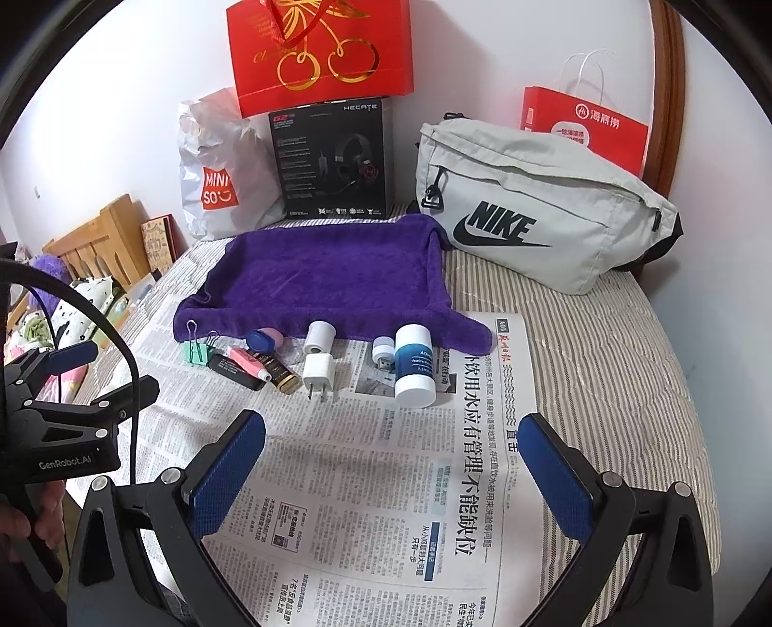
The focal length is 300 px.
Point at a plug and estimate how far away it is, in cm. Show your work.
Pixel: (320, 364)
Endpoints: (318, 353), (318, 390)
Span in the image = 390 - 353 = 37 px
Physical span ≈ 3.6 cm
Distance from the camera = focal length * physical span / span in the image = 300 * 3.6 / 37 = 29.2 cm
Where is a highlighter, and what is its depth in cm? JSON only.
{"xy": [240, 356], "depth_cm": 28.9}
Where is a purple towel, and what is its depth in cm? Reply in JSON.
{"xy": [371, 279], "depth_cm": 39.3}
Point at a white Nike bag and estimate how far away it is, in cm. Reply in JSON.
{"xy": [531, 203], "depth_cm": 33.1}
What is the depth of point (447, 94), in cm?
41.4
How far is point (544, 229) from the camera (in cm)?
33.2
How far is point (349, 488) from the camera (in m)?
0.209
